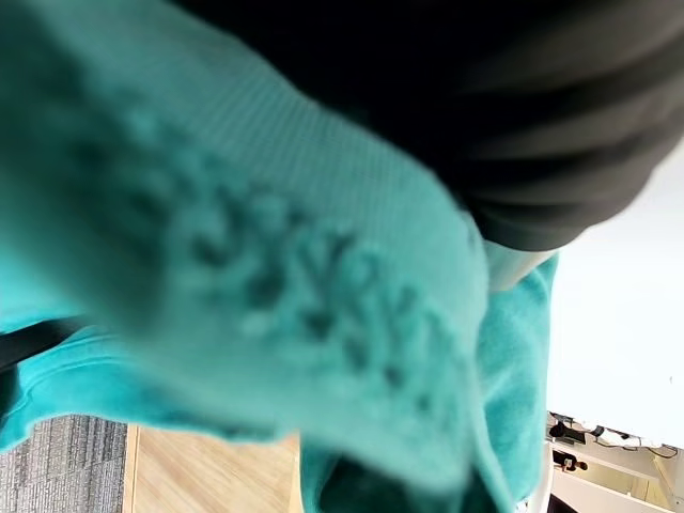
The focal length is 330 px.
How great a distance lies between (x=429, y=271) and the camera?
0.223 ft

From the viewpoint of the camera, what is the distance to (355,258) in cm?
6.1

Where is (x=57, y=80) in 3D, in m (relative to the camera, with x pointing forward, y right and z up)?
(0.049, -0.043, 0.029)

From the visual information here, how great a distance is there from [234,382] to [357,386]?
0.02 meters

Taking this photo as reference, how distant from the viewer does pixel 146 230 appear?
0.06 metres

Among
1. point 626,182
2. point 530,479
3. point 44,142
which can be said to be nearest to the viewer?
point 44,142

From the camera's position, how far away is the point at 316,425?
7.0 cm

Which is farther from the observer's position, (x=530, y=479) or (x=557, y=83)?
(x=530, y=479)

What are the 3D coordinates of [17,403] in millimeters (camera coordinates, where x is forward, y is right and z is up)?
(151, -151, -58)

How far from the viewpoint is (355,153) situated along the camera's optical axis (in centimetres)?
6.5

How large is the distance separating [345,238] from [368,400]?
0.108 feet

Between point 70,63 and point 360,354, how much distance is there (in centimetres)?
6.5

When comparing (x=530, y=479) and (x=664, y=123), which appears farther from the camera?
(x=530, y=479)

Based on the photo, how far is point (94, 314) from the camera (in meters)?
0.06

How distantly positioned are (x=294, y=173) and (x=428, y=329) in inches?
1.58

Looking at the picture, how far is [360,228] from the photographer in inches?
2.45

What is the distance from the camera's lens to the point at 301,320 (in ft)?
0.20
